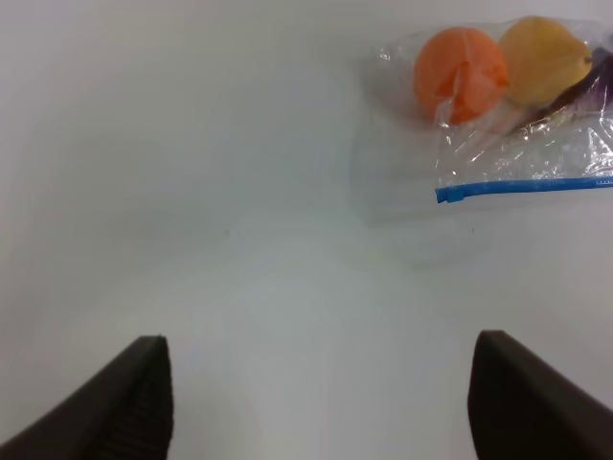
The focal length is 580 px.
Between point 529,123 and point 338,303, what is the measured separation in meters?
0.243

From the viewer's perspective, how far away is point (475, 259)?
44.0 centimetres

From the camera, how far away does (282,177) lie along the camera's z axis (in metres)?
0.454

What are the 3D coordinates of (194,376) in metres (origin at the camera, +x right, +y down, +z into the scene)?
(-0.071, 0.088, 0.358)

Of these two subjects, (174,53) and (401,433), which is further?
(174,53)

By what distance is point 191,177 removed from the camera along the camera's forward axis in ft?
1.448

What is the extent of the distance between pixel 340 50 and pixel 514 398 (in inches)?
18.96

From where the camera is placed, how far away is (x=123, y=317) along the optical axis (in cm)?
37.3

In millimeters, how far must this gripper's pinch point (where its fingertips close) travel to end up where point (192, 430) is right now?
242

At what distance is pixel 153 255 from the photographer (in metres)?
0.402

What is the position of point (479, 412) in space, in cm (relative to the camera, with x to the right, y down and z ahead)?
(3.5, 3.7, 12.1)

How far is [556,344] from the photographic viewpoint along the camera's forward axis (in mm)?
409

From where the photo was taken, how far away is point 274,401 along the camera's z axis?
35.6cm

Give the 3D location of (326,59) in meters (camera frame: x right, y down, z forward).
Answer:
(0.013, -0.158, 0.531)

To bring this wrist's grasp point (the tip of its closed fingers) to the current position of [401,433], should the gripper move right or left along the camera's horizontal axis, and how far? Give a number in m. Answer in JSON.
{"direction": "right", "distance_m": 0.052}

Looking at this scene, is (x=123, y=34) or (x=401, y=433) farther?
(x=123, y=34)

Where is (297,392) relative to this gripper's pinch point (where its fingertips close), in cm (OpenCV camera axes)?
(-1.2, 6.9, 23.8)

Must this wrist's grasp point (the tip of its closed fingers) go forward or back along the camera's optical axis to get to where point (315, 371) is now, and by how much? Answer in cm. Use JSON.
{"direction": "forward", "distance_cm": 24.8}

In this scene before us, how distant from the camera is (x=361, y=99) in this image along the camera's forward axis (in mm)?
510

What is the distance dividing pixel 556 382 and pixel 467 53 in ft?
1.339

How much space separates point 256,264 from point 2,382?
169mm

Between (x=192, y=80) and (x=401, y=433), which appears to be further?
(x=192, y=80)

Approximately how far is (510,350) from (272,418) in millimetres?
262

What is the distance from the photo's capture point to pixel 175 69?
0.494 m
